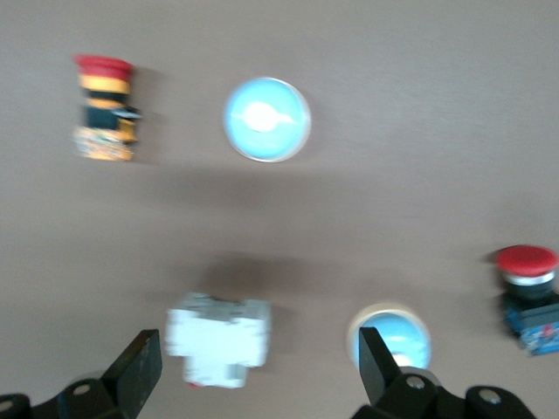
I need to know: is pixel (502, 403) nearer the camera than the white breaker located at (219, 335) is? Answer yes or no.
yes

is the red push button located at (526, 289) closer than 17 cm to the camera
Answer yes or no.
no

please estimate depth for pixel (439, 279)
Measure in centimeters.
28.1 cm

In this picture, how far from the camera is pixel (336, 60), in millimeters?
257 mm

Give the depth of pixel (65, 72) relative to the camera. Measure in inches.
11.1 in

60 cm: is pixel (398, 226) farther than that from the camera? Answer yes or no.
no

